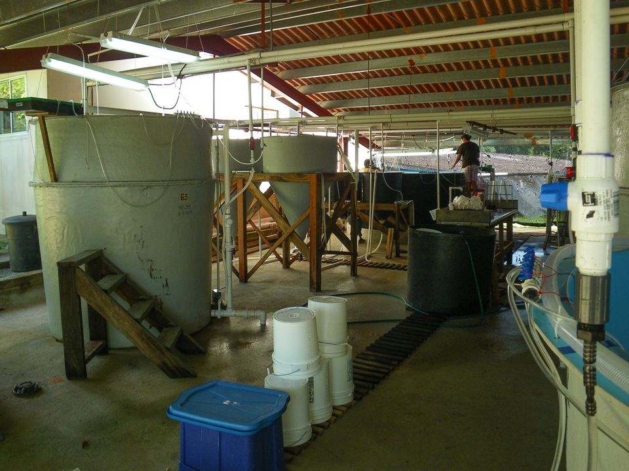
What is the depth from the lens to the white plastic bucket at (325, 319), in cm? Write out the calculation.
Edges: (328, 295), (328, 343)
True span parallel to the image plane ≈ 31.4 cm
Span in pixels = 343 - 295 = 48 px
Focal length ≈ 480 px
Distance from the camera = focal length × true span / span in pixels = 480 × 31.4 / 48 = 314.0 cm
